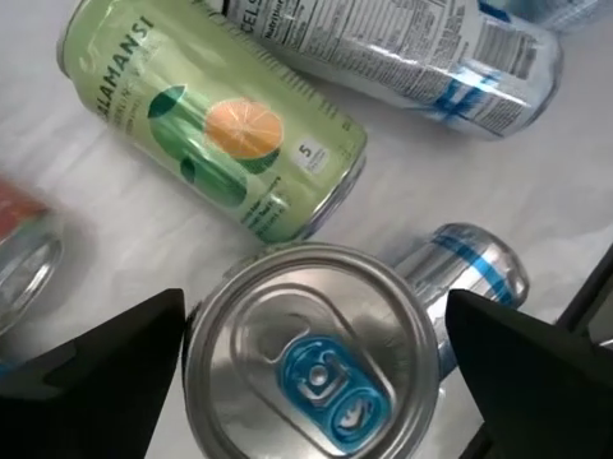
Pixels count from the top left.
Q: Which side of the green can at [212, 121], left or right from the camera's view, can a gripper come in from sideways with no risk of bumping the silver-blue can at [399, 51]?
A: left
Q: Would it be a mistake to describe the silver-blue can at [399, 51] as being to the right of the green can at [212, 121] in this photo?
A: no
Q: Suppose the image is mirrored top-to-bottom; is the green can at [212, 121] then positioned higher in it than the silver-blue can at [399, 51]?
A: yes
